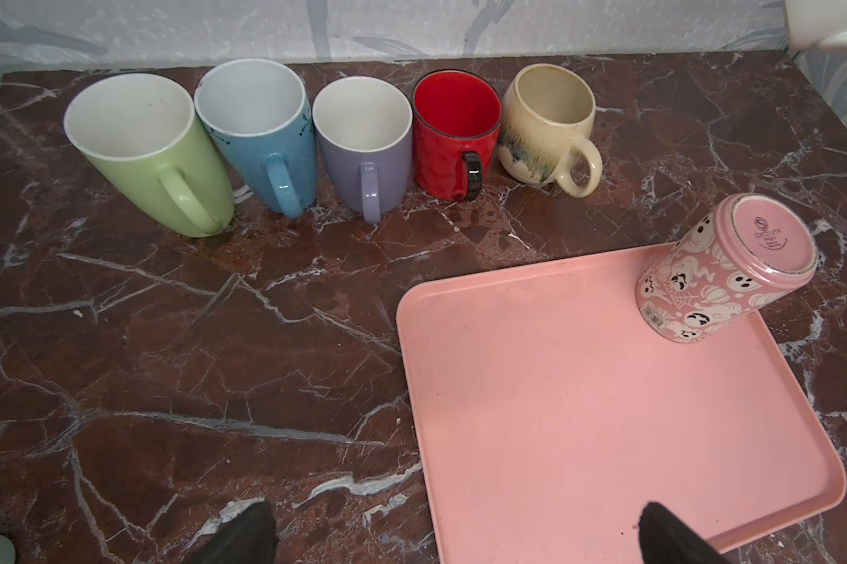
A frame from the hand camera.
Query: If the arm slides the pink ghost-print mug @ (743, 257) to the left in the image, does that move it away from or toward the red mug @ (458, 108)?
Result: Toward
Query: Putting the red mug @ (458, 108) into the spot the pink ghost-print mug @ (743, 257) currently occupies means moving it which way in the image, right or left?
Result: Right
